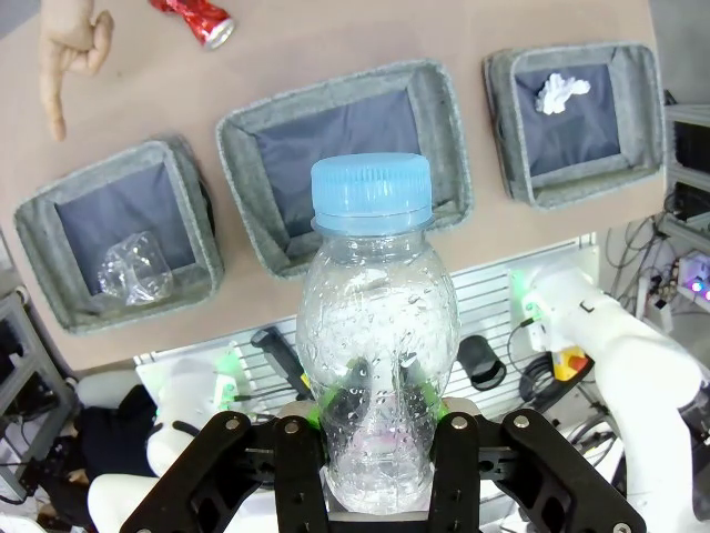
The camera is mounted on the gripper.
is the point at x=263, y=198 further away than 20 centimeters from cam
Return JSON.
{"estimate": true}

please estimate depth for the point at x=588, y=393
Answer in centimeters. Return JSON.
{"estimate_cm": 95.1}

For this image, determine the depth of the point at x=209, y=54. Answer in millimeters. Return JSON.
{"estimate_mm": 456}

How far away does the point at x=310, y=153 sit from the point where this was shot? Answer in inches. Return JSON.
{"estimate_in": 20.6}

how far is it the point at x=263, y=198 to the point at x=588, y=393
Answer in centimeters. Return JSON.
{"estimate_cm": 97.0}

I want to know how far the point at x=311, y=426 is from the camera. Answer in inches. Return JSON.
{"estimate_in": 4.3}

